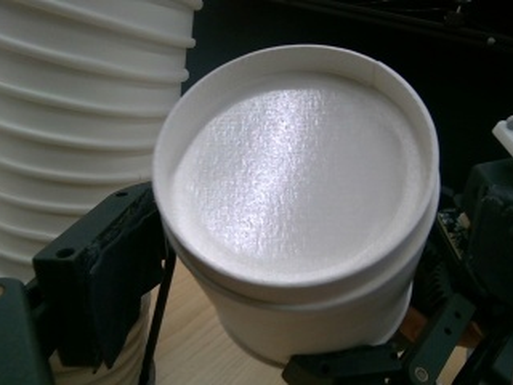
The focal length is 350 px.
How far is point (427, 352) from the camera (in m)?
0.128
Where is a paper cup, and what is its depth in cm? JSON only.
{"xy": [295, 164], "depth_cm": 8.2}
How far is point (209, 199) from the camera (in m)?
0.079
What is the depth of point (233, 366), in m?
0.287
